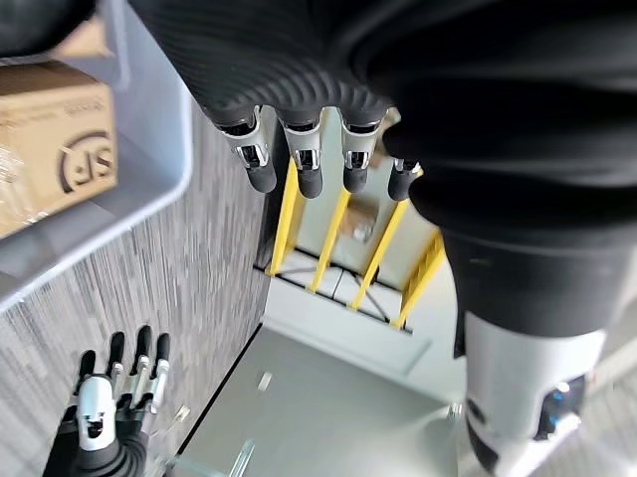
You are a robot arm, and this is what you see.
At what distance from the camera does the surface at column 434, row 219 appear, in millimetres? 65 mm
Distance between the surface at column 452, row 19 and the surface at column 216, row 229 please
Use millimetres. 1720 mm
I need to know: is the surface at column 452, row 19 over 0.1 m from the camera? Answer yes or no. No
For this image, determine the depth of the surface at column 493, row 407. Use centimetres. 7.0 cm
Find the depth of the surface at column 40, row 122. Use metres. 0.336 m
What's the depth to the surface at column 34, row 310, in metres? 0.886 m
